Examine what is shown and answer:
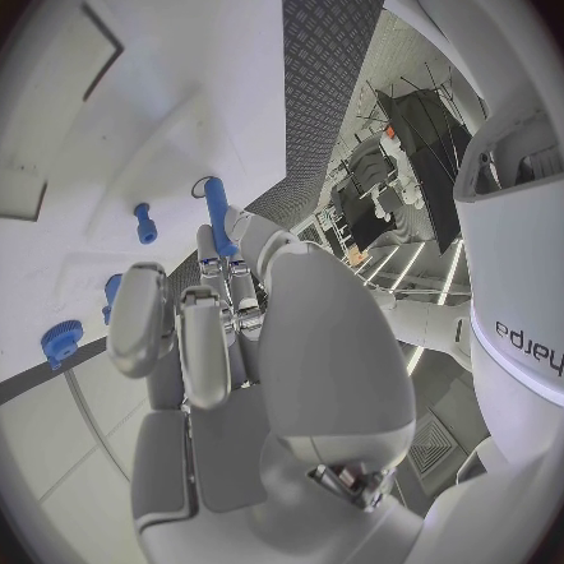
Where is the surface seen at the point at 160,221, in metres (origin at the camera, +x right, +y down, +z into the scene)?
(-0.101, -0.040, 0.117)

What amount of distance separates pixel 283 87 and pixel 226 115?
0.05m

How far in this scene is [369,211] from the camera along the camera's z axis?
2151 millimetres

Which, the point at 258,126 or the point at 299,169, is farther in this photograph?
the point at 299,169

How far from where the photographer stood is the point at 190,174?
10.4cm

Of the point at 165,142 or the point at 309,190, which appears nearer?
the point at 165,142

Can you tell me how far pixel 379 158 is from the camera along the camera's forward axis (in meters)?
1.25

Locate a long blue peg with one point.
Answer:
(216,212)

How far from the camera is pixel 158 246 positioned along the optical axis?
14.5 centimetres

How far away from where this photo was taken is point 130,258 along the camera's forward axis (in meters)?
0.12

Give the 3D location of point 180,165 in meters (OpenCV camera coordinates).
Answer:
(-0.066, -0.061, 0.091)

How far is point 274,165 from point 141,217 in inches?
5.68

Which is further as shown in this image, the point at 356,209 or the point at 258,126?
the point at 356,209

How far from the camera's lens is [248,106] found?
9.1 centimetres

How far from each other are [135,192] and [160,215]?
0.112ft

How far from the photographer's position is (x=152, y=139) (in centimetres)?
6.2

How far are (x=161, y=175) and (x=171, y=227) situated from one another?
2.35 inches

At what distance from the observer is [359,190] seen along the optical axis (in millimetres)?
1701
